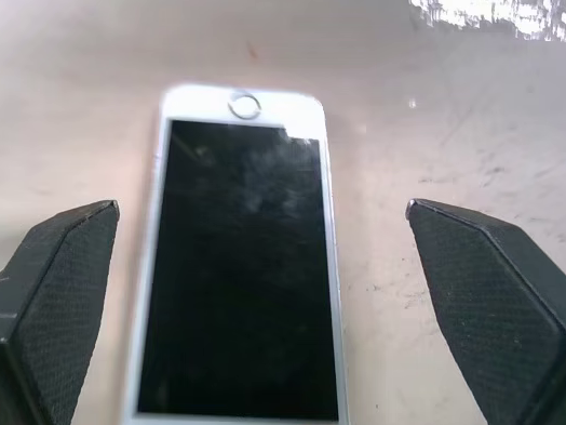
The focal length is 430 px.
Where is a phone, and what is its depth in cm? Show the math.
Pixel: (244, 263)
Endpoints: (138, 270), (337, 270)
Size in the image = 337 − 138 = 199 px
Physical size ≈ 5.5 cm
Distance = focal length × physical size ÷ size in the image = 430 × 5.5 ÷ 199 = 11.9 cm
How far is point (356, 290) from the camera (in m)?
0.126
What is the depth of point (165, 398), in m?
0.103
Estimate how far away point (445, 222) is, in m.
0.085
